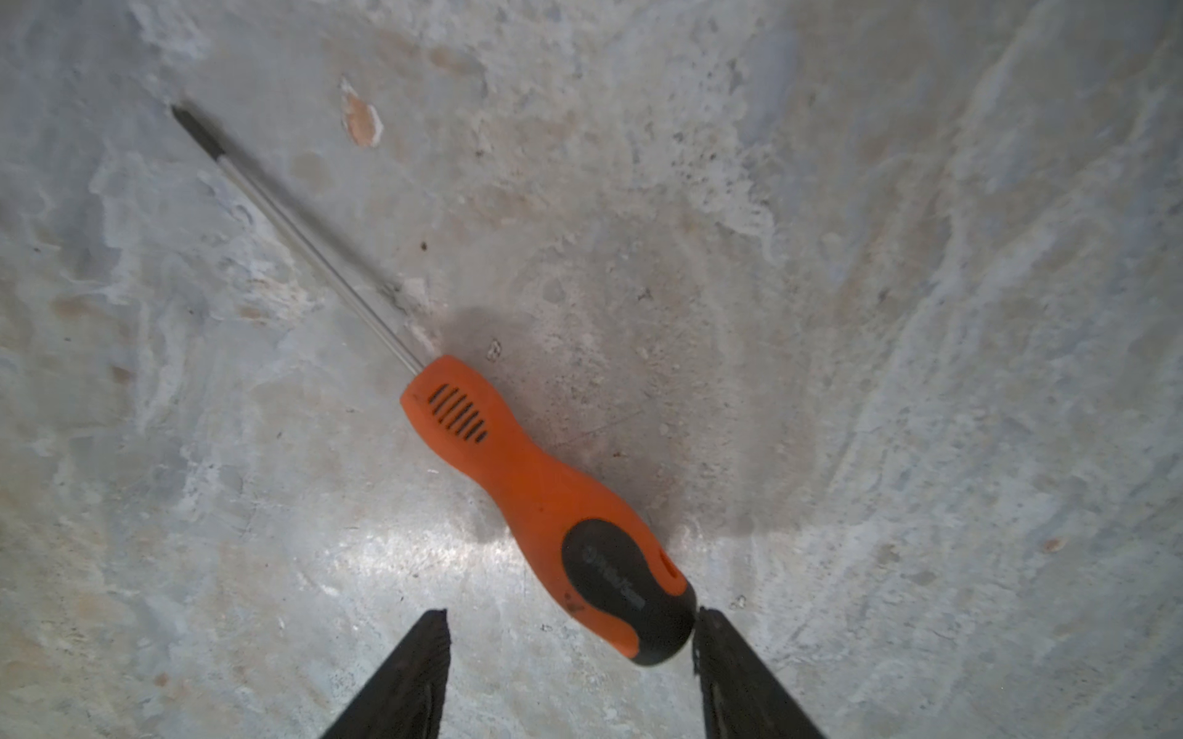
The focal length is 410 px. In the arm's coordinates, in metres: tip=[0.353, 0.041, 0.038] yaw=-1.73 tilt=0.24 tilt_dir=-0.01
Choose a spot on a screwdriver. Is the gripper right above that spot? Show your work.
Screwdriver: at (512, 467)
Spot straight below the gripper: (568, 623)
Error right in the picture: about -0.013 m
Error up in the picture: about 0.033 m
Picture right, in the arm's axes = (cos(yaw), sin(yaw)) = (cos(-1.73), sin(-1.73)) = (-0.159, -0.987)
Picture up, in the arm's axes = (-sin(yaw), cos(yaw)) = (0.987, -0.159)
Move = error right * picture right + error up * picture up = -0.013 * (-0.159, -0.987) + 0.033 * (0.987, -0.159) = (0.035, 0.008) m
New position = tip + move = (0.353, 0.041) + (0.035, 0.008) = (0.388, 0.049) m
Distance to move = sqrt(0.035^2 + 0.008^2) = 0.036 m
Lined up (within 0.02 m)? 0.036 >= 0.02, so no
